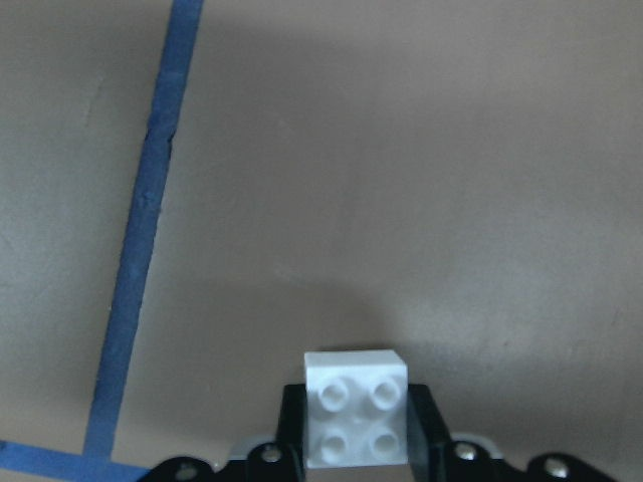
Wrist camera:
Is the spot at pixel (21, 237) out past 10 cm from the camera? yep
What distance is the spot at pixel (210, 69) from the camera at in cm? 16.2
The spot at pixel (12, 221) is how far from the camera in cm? 16.0
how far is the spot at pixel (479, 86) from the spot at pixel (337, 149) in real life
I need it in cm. 5.7
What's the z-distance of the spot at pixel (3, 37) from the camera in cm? 15.8
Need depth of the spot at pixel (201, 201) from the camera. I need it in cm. 16.4
